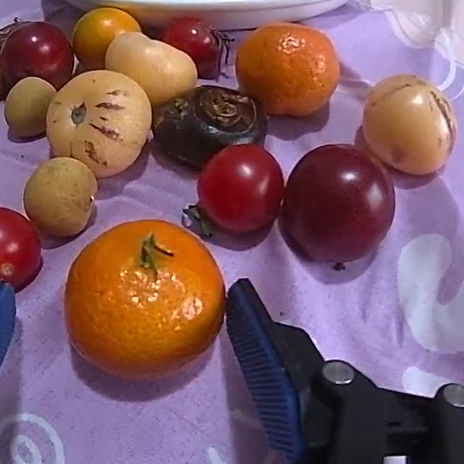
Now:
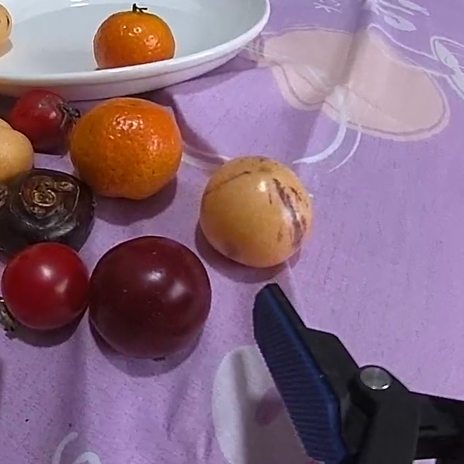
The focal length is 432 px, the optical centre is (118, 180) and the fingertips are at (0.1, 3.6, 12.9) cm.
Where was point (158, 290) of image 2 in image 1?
[359, 185]
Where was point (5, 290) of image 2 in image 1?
[203, 193]
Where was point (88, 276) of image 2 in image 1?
[285, 176]
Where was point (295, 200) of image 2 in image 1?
[447, 110]
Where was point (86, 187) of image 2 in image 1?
[257, 101]
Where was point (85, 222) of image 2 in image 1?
[262, 134]
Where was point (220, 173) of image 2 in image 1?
[380, 88]
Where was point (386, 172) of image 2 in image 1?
out of view
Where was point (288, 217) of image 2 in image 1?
[444, 125]
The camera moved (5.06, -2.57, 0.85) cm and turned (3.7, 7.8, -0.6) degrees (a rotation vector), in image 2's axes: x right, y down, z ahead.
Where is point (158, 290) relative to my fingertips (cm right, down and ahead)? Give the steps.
Same point in image 1: (359, 185)
Lens distortion: too large to triangulate
Estimated depth ~ 12.8 cm
Right of the camera = (x - centre x) * depth / focal length = (158 - 118) * 12.8 / 432 = 1.2 cm
Down from the camera = (y - centre y) * depth / focal length = (290 - 180) * 12.8 / 432 = 3.3 cm
Offset = (right, down, depth) - fingertips = (1.2, 3.3, 12.8) - (0.1, 3.6, 12.9) = (1.1, -0.3, -0.1) cm
Is that point where the fingertips would close? yes
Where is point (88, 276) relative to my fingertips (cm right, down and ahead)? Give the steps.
Same point in image 1: (285, 176)
Lens distortion: small
Without the rotation = (285, 176) rotated by (-3.7, -7.8, 0.6) degrees = (220, 205)
Shift in x = 220 - 88 = 132 px
Pixels from centre = 220 - 118 = 102 px
Depth = (focal length * move right - pixels from centre * move ahead) / shift = (432 * 5.06 - 102 * 0.85) / 132 = (2185.92 - 86.7) / 132 = 2099.22 / 132 = 15.9 cm
Right of the camera = (x - centre x) * depth / focal length = (88 - 118) * 15.9 / 432 = -1.1 cm
Down from the camera = (y - centre y) * depth / focal length = (276 - 180) * 15.9 / 432 = 3.5 cm
Offset = (right, down, depth) - fingertips = (-1.1, 3.5, 15.9) - (0.1, 3.6, 12.9) = (-1.2, -0.1, 3.0) cm
Is that point where the fingertips would close? no
